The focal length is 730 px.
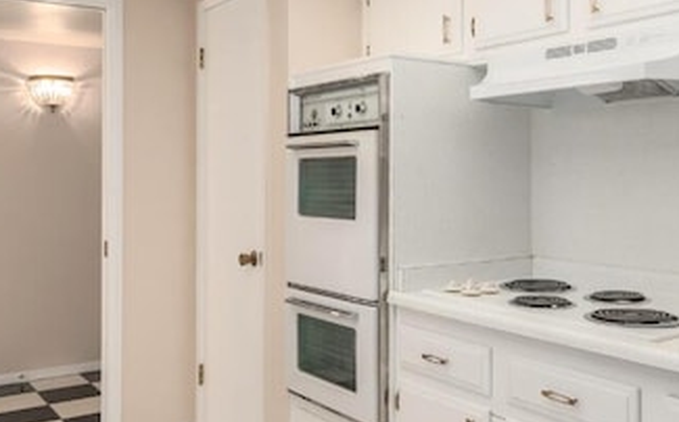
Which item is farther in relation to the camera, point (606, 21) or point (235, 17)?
point (235, 17)

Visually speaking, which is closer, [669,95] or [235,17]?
[669,95]

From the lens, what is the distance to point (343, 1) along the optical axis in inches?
123

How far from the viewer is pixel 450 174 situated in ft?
8.39

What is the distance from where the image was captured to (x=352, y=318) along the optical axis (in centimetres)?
259

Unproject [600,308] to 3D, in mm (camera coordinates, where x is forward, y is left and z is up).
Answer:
(2163, -772, -284)

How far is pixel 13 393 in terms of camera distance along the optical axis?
15.1ft

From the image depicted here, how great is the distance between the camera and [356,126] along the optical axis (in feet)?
8.40

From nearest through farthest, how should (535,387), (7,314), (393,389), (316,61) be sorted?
(535,387) → (393,389) → (316,61) → (7,314)

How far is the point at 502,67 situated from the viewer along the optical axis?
7.98 feet

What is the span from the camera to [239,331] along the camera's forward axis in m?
3.42

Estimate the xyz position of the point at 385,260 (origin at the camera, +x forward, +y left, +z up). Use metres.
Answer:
(2.48, -0.16, -0.16)

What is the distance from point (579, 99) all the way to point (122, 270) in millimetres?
2289

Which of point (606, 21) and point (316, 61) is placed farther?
point (316, 61)

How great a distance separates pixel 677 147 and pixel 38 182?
3.92 meters

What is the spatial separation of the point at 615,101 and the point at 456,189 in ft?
2.02

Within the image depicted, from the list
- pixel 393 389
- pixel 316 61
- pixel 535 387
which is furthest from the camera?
pixel 316 61

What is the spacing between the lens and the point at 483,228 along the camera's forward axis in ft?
8.68

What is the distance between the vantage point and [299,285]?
2880 millimetres

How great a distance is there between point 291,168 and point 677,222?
1423mm

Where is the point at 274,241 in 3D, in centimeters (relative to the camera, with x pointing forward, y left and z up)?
(309, 27, -12)

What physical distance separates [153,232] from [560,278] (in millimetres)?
2014

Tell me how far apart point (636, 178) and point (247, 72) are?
5.67 feet
